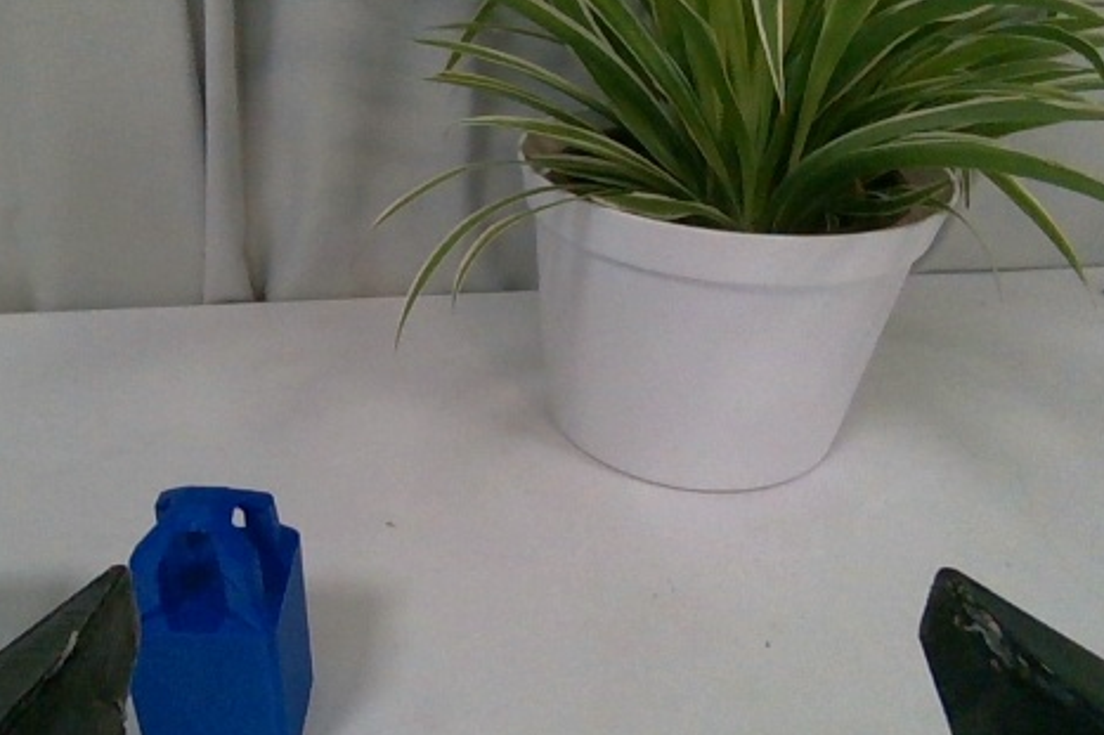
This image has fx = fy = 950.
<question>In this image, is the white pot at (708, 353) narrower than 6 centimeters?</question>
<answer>no</answer>
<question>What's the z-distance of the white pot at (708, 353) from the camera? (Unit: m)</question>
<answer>Maybe 0.369 meters.</answer>
